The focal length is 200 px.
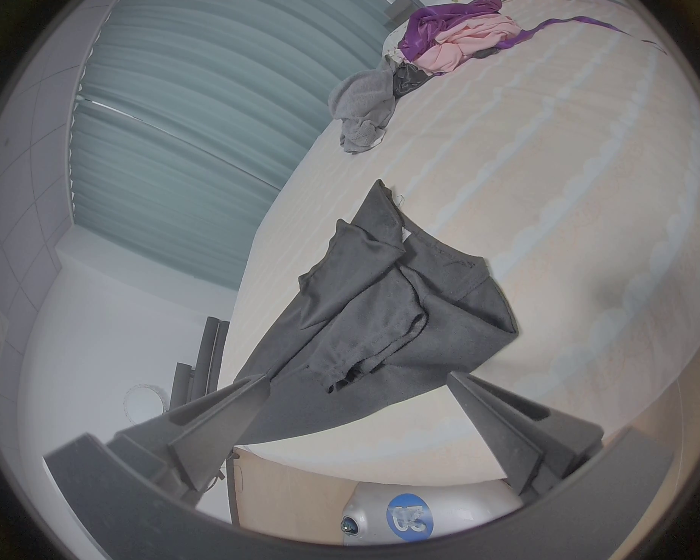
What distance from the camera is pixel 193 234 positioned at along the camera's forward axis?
5.597ft

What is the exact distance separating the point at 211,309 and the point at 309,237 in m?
2.386

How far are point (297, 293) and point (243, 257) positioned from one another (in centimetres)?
208.8

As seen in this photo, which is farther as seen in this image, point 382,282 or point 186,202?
point 186,202

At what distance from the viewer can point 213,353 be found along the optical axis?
1.814 meters

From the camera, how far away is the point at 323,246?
34.5cm

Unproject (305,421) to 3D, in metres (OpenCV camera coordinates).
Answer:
(-0.055, 0.172, 0.205)

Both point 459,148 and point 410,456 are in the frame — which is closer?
point 410,456

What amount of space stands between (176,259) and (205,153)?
1.352 metres

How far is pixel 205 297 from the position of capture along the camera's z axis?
212.3 cm

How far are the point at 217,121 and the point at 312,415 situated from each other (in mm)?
1861

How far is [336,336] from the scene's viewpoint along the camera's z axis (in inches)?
7.80

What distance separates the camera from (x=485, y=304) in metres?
0.110

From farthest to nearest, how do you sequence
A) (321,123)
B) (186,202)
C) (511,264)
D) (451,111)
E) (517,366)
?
(186,202) > (321,123) > (451,111) > (511,264) > (517,366)

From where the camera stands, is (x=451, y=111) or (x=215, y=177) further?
(x=215, y=177)

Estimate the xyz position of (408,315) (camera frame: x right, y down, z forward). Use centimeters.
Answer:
(4.6, 2.8, 14.9)

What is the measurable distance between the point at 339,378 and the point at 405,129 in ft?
1.248

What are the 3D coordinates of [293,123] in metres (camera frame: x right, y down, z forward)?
(-0.427, -1.158, 1.190)

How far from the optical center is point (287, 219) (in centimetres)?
70.3

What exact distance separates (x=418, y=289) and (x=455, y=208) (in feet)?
0.279

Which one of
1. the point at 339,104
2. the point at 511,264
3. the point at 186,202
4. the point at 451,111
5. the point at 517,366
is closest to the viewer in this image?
the point at 517,366

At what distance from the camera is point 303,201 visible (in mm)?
615

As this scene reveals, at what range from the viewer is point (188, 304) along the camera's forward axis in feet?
6.310
